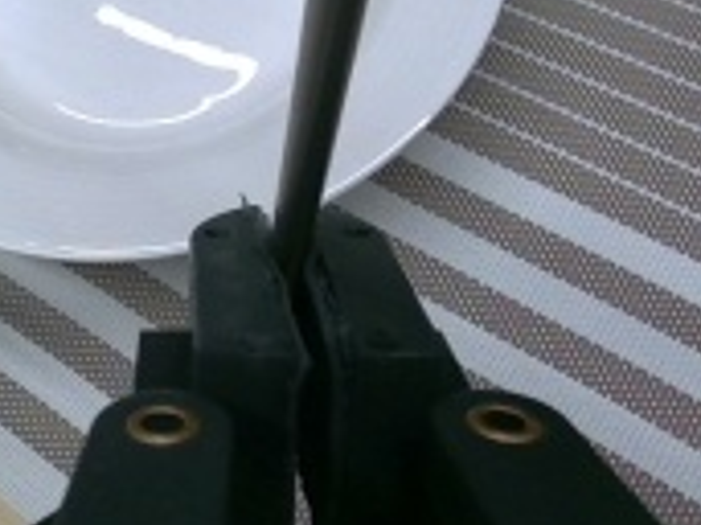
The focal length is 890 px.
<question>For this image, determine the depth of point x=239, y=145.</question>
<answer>23.3 centimetres.</answer>
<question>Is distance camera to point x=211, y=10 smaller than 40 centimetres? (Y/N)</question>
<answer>Y.</answer>
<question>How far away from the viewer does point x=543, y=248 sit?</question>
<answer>25.2 centimetres.</answer>
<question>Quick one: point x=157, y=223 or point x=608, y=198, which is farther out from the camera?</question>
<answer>Point x=608, y=198.</answer>
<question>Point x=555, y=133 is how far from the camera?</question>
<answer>26.5 centimetres.</answer>
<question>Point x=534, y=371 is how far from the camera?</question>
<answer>23.8 centimetres.</answer>
